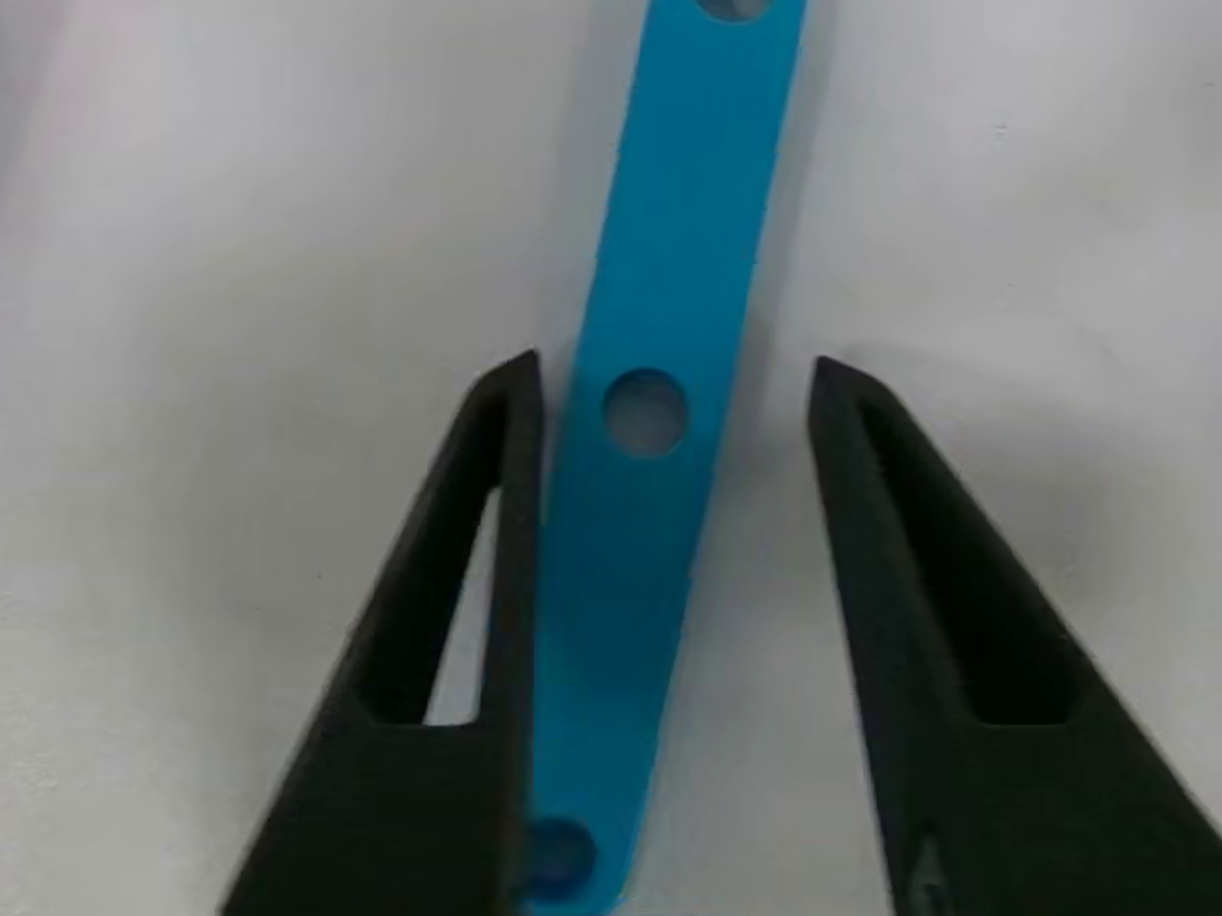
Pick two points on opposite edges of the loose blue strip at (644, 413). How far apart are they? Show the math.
Real size ≈ 1.7 cm
Endpoints: (564, 396), (724, 430)
Size in pixels = sqrt((724 - 564)^2 + (430 - 396)^2) = 164 px
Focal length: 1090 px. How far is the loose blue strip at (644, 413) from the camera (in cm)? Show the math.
Distance = focal length * real size / size in pixels = 1090 * 1.7 / 164 = 11.3 cm
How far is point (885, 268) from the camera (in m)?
0.115
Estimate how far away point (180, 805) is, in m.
0.110
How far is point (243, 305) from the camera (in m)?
0.110
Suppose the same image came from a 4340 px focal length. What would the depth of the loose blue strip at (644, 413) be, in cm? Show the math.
Distance = focal length * real size / size in pixels = 4340 * 1.7 / 164 = 45.0 cm
